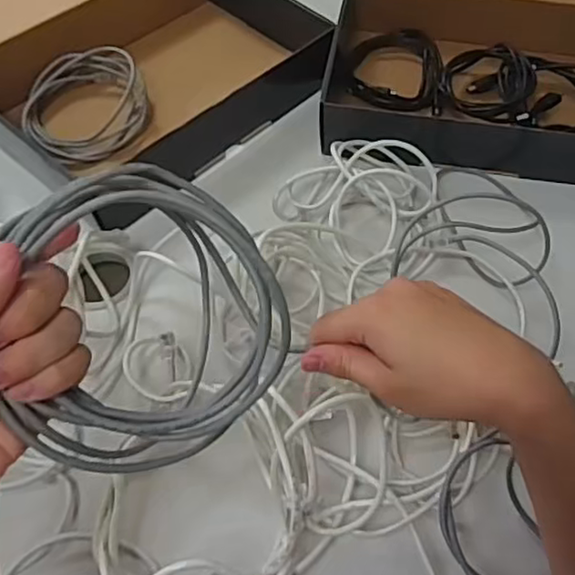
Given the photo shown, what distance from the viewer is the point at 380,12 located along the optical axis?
2.658ft

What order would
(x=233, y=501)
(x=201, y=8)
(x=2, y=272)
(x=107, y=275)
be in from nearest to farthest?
(x=2, y=272), (x=233, y=501), (x=107, y=275), (x=201, y=8)

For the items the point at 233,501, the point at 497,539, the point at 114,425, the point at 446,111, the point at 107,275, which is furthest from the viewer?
the point at 446,111

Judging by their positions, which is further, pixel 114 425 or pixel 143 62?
pixel 143 62

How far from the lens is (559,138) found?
664 mm

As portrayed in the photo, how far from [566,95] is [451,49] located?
0.177 meters

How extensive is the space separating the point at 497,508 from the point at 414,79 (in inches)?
19.65

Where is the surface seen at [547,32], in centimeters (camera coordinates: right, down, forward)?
(33.7, -33.3, 76.8)

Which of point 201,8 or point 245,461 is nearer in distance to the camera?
point 245,461

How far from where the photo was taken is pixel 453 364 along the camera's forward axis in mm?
331

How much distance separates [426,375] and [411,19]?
24.76 inches

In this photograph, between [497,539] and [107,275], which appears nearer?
[497,539]

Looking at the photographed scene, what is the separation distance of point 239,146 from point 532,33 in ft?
1.356

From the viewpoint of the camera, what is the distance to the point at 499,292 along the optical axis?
0.595 m

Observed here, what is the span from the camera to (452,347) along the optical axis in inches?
13.04

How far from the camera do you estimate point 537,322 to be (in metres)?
0.581

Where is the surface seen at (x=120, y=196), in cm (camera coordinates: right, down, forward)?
(-7.4, -4.3, 30.7)

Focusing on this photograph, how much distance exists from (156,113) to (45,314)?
0.492 m

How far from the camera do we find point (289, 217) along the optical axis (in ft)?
2.184

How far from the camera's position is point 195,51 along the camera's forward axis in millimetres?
820

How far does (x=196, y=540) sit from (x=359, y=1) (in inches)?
25.61

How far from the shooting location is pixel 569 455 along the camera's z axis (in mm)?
331

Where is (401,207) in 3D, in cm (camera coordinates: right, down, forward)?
(11.9, -8.4, 64.8)
